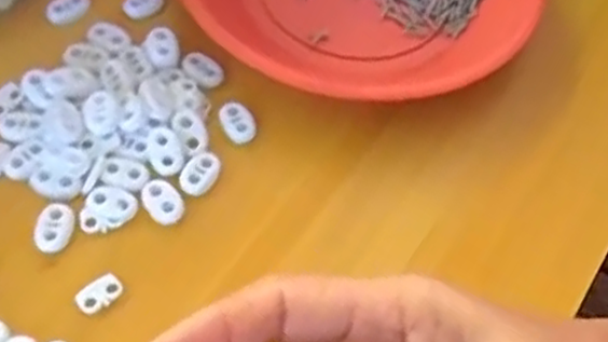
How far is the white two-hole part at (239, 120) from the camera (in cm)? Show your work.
Edge pixels: (236, 101), (236, 145)
Physical span ≈ 2.1 cm
Span in pixels = 145 - 101 = 44 px
Focal length ≈ 780 px
Depth = focal length × physical span / span in pixels = 780 × 2.1 / 44 = 37.2 cm
